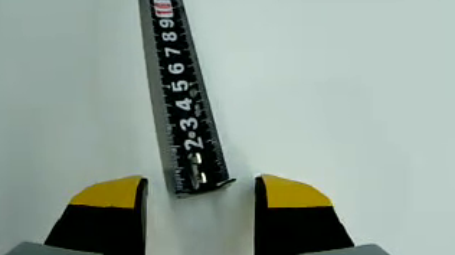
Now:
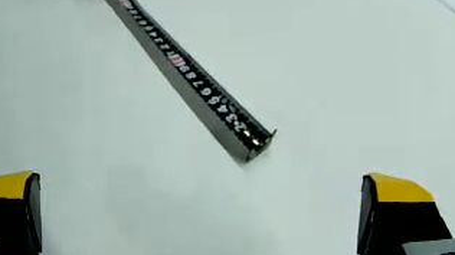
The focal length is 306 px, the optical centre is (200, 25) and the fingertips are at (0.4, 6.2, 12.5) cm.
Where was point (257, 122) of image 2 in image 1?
[219, 148]
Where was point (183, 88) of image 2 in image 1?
[152, 52]
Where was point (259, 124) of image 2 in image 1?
[220, 153]
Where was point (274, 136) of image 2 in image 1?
[234, 182]
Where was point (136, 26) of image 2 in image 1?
out of view
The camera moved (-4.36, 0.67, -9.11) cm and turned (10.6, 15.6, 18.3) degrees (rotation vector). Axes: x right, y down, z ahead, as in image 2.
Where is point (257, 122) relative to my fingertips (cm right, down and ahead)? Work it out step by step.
In image 1: (219, 148)
Lens distortion: small
Without the rotation = (219, 148) rotated by (-10.6, -15.6, -18.3) degrees = (185, 220)
Shift in y = 220 - 122 = 98 px
Pixels from centre = 220 - 25 = 195 px
Depth = (focal length * move down - pixels from centre * move ahead) / shift = (306 * 0.67 - 195 * (-9.11)) / 98 = (205.02 - (-1776.45)) / 98 = 1981.47 / 98 = 20.2 cm
Right of the camera ~ 4.0 cm
Down from the camera ~ 6.7 cm
From the fingertips = (right, down, depth) - fingertips = (4.0, 6.7, 20.2) - (0.4, 6.2, 12.5) = (3.6, 0.5, 7.7) cm
Is that point where the fingertips would close? no
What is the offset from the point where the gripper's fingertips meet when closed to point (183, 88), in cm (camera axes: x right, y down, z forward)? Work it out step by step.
In image 1: (152, 52)
Lens distortion: small
Without the rotation = (152, 52) rotated by (-10.6, -15.6, -18.3) degrees = (80, 145)
Shift in x = 80 - 183 = -103 px
Pixels from centre = 80 - 200 = -120 px
Depth = (focal length * move right - pixels from centre * move ahead) / shift = (306 * (-4.36) - (-120) * (-9.11)) / (-103) = (-1334.16 - 1093.2) / (-103) = -2427.36 / (-103) = 23.6 cm
Right of the camera = (x - centre x) * depth / focal length = (183 - 200) * 23.6 / 306 = -1.3 cm
Down from the camera = (y - centre y) * depth / focal length = (88 - 25) * 23.6 / 306 = 4.9 cm
From the fingertips = (right, down, depth) - fingertips = (-1.3, 4.9, 23.6) - (0.4, 6.2, 12.5) = (-1.7, -1.3, 11.1) cm
Is that point where the fingertips would close? no
